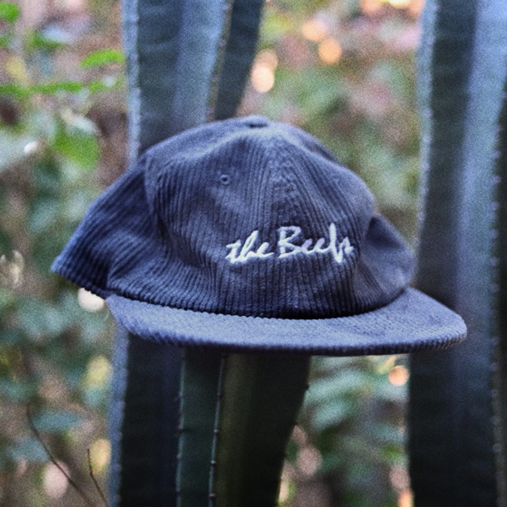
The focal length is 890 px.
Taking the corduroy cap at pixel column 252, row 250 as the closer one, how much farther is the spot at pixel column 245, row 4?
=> 13 centimeters
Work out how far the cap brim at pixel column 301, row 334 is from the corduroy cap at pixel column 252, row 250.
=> 6 centimeters
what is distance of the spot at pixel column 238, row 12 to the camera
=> 60 centimeters
